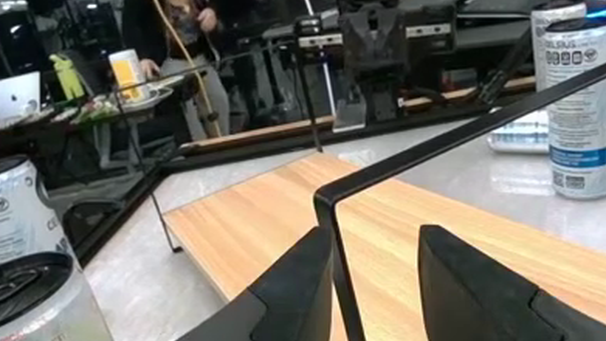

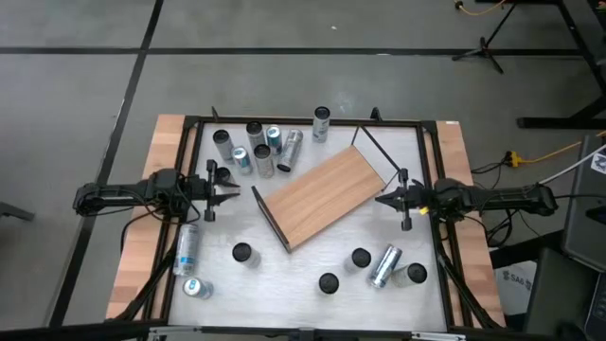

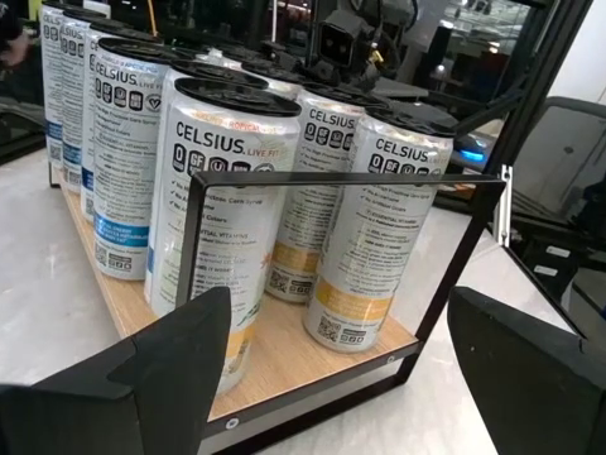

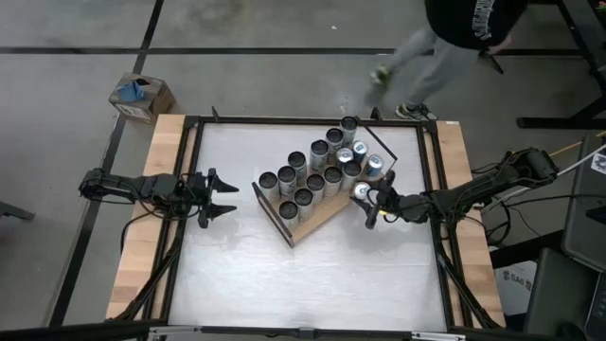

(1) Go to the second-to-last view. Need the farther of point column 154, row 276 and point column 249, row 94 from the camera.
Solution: Depth comparison of point column 154, row 276 and point column 249, row 94: the farther is point column 154, row 276.
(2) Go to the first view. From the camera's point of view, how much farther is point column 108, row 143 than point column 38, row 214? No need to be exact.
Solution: Along the optical axis, point column 108, row 143 is offset behind point column 38, row 214 by 260 cm.
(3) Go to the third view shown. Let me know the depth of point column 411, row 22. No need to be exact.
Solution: The camera sees point column 411, row 22 at a depth of 50 cm.
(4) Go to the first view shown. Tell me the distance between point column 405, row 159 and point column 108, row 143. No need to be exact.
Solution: The distance from point column 405, row 159 to point column 108, row 143 is 308 cm.
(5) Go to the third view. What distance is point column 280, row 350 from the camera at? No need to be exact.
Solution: Seen from the camera, point column 280, row 350 lies at a depth of 27 cm.
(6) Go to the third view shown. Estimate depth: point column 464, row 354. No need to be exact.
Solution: The camera sees point column 464, row 354 at a depth of 10 cm.
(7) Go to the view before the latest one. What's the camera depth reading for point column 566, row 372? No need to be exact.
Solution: Point column 566, row 372 is at a depth of 6 cm.
